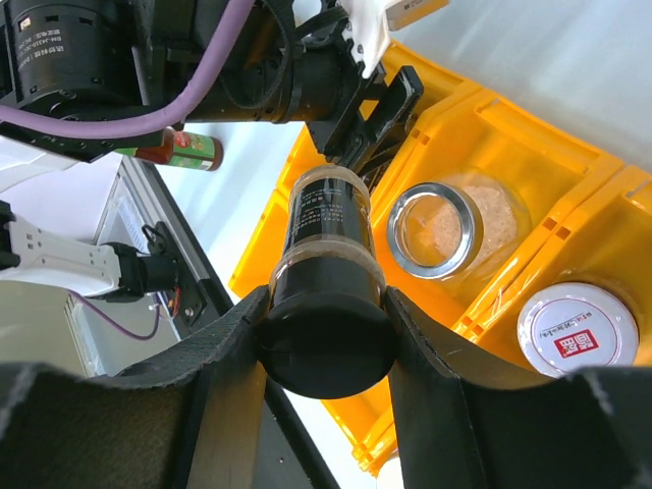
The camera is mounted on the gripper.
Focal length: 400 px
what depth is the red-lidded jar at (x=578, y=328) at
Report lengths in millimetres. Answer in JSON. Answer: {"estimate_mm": 229}
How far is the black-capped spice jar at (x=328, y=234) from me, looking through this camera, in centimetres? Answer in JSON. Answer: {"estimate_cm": 14.1}
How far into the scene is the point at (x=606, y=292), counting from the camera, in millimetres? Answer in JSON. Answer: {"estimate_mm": 226}
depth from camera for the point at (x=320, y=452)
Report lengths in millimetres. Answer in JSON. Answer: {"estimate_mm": 499}
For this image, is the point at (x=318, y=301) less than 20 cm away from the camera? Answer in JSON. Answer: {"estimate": true}
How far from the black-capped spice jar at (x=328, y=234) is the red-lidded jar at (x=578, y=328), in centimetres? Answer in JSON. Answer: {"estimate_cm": 17.7}
